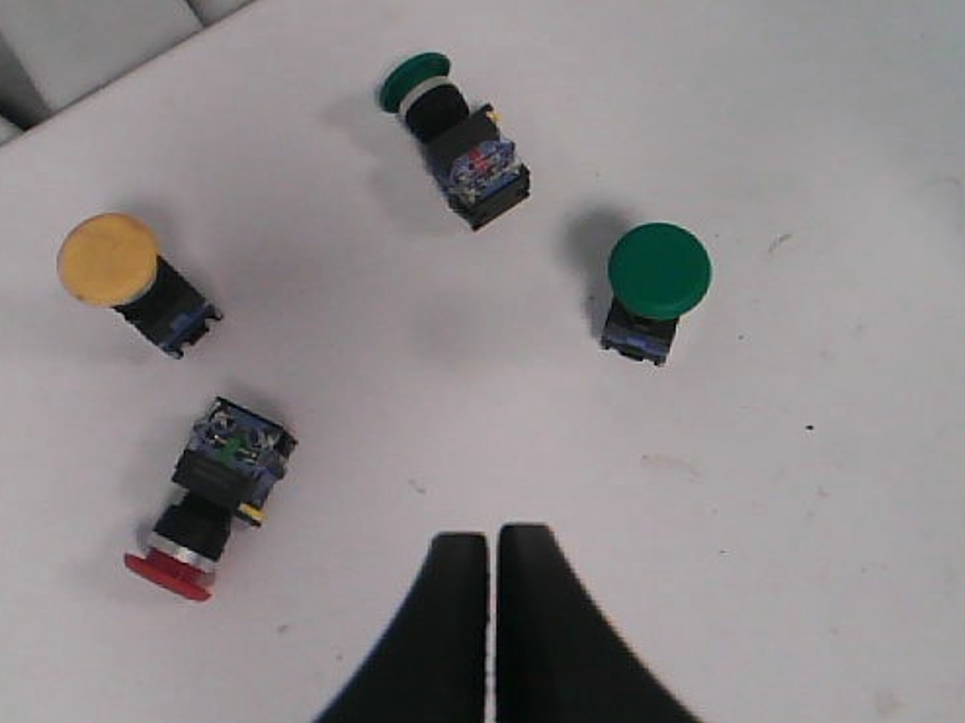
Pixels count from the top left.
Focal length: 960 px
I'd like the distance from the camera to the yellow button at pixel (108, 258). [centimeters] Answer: 37.1 cm
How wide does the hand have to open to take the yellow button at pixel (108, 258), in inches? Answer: 1.4 in
